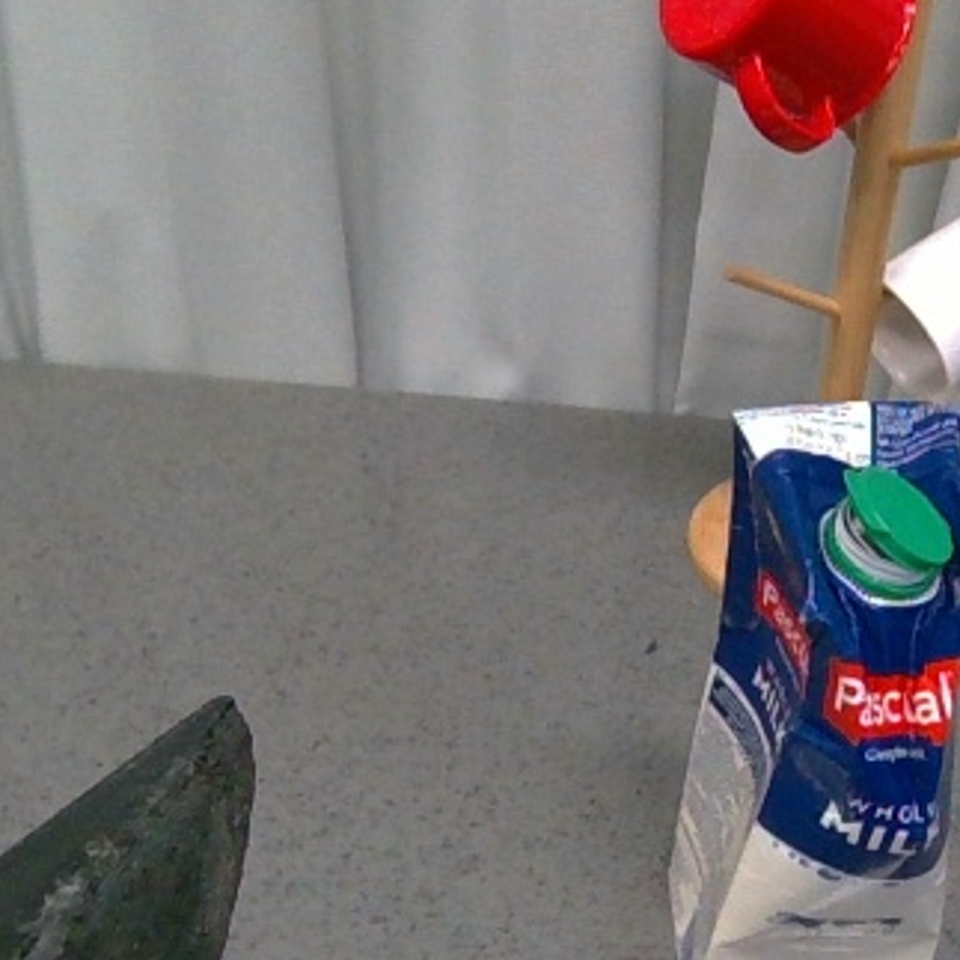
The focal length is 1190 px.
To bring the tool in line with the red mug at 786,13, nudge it right.
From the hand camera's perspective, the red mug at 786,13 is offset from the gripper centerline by 1.6 centimeters up.
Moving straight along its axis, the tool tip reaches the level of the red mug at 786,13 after 36.4 centimeters.
